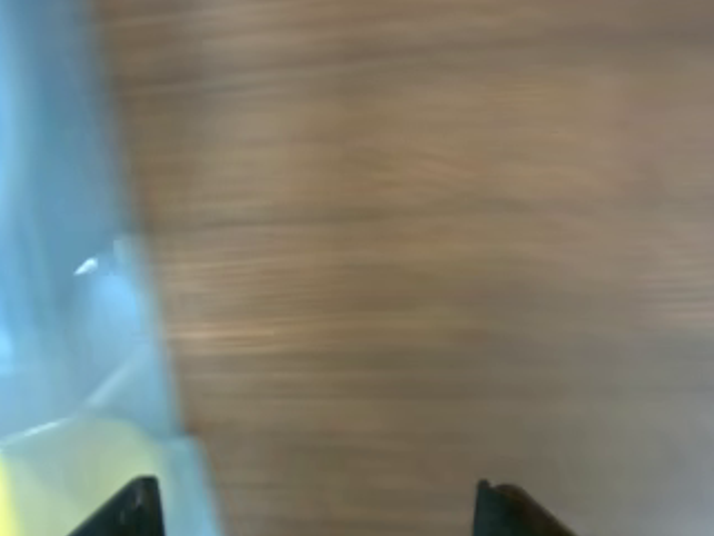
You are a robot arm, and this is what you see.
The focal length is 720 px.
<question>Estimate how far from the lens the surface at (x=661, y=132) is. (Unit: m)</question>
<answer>0.264 m.</answer>
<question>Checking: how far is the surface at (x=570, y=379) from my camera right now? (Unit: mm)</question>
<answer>280 mm.</answer>
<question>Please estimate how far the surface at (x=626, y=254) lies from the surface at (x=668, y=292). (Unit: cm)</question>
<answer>2.1 cm.</answer>
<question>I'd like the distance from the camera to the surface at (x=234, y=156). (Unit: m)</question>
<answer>0.289 m.</answer>
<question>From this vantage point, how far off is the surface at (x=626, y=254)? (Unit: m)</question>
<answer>0.271 m.</answer>
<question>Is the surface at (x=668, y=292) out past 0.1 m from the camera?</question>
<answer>Yes.</answer>
